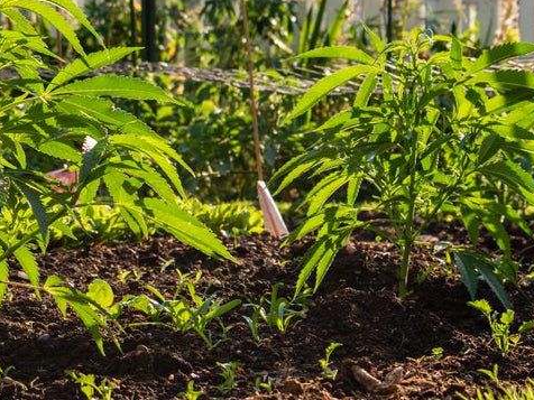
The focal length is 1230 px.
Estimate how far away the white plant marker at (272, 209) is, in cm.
406.2
